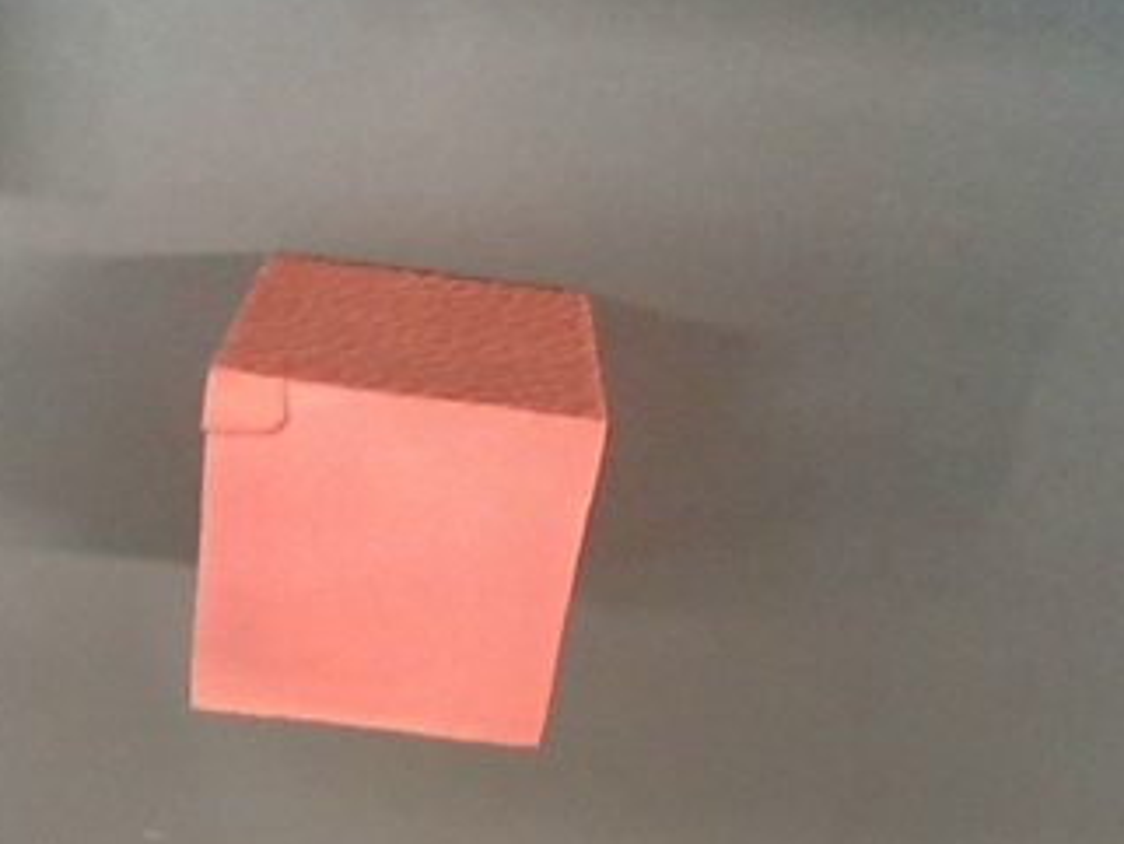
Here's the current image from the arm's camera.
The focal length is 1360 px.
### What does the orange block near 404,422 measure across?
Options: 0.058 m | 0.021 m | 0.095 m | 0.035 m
0.058 m

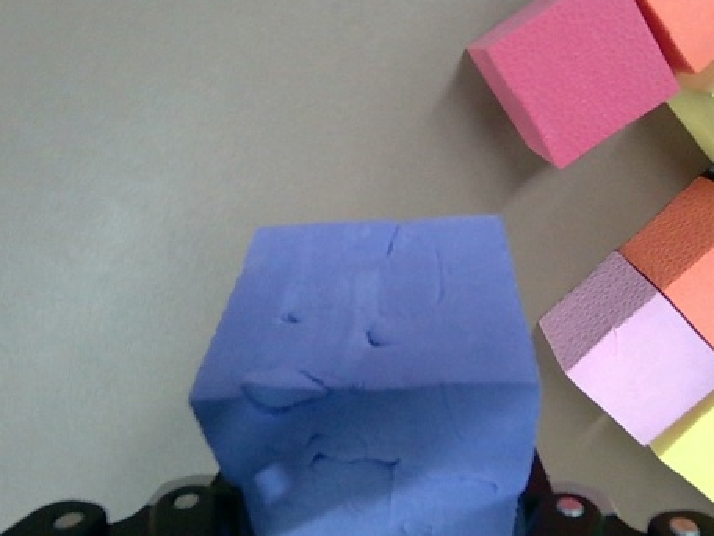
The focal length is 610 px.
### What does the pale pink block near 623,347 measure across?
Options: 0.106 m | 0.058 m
0.058 m

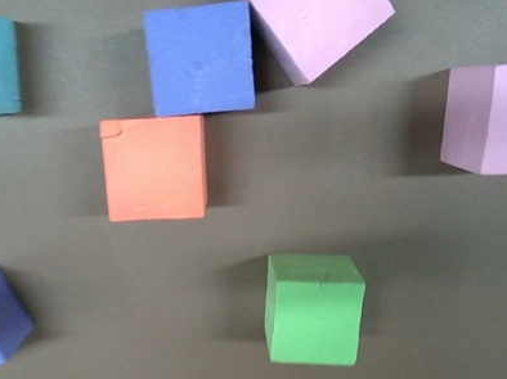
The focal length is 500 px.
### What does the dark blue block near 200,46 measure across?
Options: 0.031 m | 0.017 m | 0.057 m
0.057 m

